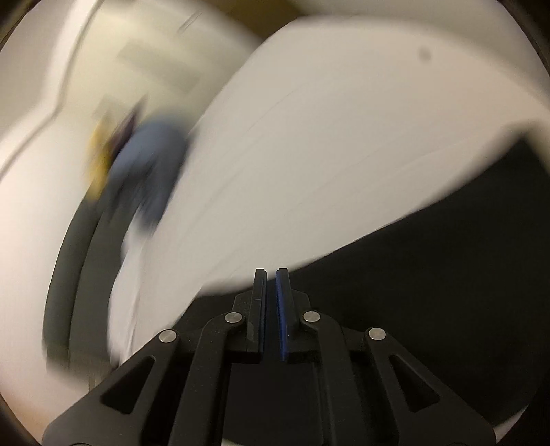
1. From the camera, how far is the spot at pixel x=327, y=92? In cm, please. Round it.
35 centimeters
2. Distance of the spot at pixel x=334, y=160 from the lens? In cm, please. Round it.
27 centimeters
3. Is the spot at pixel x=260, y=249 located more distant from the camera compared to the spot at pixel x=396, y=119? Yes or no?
yes
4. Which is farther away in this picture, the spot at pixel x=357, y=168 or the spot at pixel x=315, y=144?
the spot at pixel x=315, y=144
